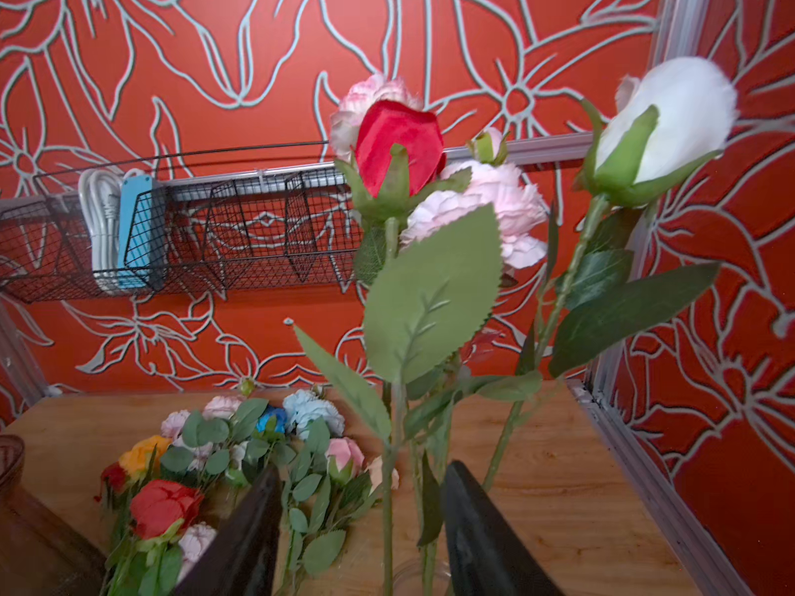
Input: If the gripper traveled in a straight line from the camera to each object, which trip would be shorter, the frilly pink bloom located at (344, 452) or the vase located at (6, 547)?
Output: the vase
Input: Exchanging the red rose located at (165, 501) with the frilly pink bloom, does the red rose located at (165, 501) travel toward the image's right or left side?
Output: right
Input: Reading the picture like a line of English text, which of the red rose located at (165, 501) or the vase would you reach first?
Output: the vase
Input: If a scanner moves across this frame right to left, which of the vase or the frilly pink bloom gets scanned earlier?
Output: the frilly pink bloom
